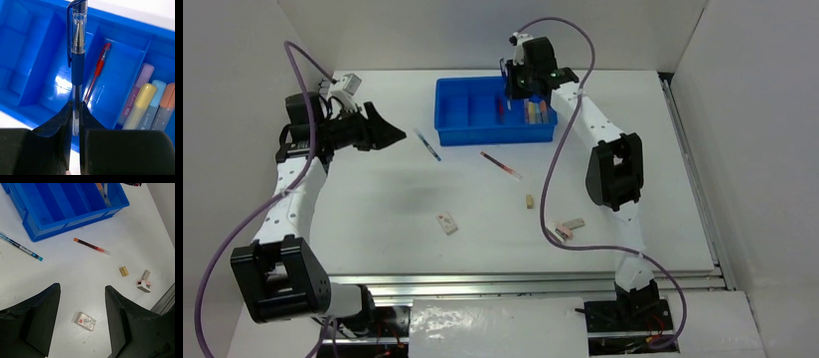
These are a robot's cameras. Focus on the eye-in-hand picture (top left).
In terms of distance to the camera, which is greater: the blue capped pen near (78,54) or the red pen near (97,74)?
red pen
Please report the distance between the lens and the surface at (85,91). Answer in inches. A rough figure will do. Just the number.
11
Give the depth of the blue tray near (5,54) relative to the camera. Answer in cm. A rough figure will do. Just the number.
28
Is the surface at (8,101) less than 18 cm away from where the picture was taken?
No
